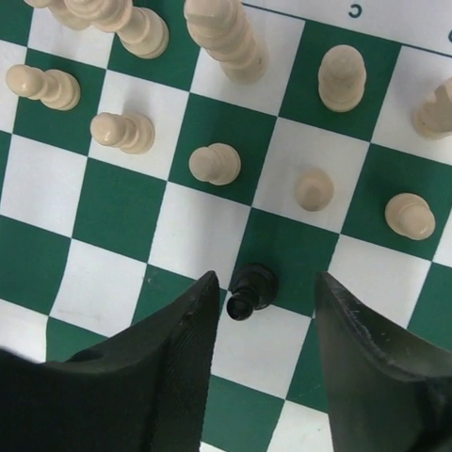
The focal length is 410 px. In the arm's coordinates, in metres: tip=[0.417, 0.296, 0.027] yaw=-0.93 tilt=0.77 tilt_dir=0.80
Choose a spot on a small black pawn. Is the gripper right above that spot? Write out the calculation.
Small black pawn: at (255, 282)
Spot straight below the gripper: (272, 272)
Offset right in the image ≈ -0.006 m
Offset up in the image ≈ -0.003 m
Image right, in the arm's axes = (cos(yaw), sin(yaw)) = (cos(-0.93), sin(-0.93)) = (0.598, -0.802)
Image up, in the arm's axes = (-sin(yaw), cos(yaw)) = (0.802, 0.598)
Move = offset right · image right + offset up · image up = -0.006 · (0.598, -0.802) + (-0.003) · (0.802, 0.598) = (-0.006, 0.003) m
New position = tip + move = (0.417, 0.296) + (-0.006, 0.003) = (0.411, 0.299) m
Distance to move = √((-0.006)² + 0.003²) = 0.007 m
Lined up (within 0.02 m)? 0.007 < 0.02, so yes
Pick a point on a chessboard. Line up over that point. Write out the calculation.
Chessboard: at (41, 234)
Spot straight below the gripper: (272, 272)
Offset right in the image ≈ -0.105 m
Offset up in the image ≈ 0.013 m
Image right, in the arm's axes = (cos(yaw), sin(yaw)) = (cos(-0.93), sin(-0.93)) = (0.598, -0.802)
Image up, in the arm's axes = (-sin(yaw), cos(yaw)) = (0.802, 0.598)
Move = offset right · image right + offset up · image up = -0.105 · (0.598, -0.802) + 0.013 · (0.802, 0.598) = (-0.052, 0.092) m
New position = tip + move = (0.417, 0.296) + (-0.052, 0.092) = (0.365, 0.388) m
Distance to move = √((-0.052)² + 0.092²) = 0.106 m
Already lined up (within 0.02 m)? 0.106 ≥ 0.02, so no
